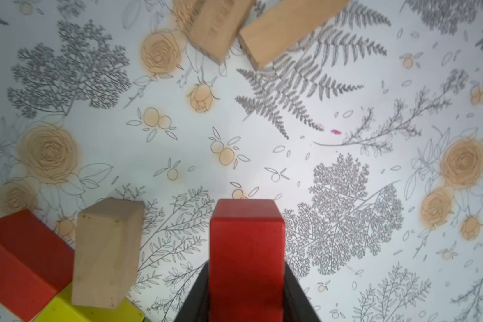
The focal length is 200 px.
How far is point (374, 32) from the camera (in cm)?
14.7
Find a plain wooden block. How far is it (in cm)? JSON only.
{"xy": [312, 4], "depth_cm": 12.8}
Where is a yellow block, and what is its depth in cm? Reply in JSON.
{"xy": [63, 318], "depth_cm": 12.6}
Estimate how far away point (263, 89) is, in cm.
14.7
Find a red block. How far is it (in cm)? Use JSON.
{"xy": [246, 243], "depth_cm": 7.6}
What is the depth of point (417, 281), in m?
0.174
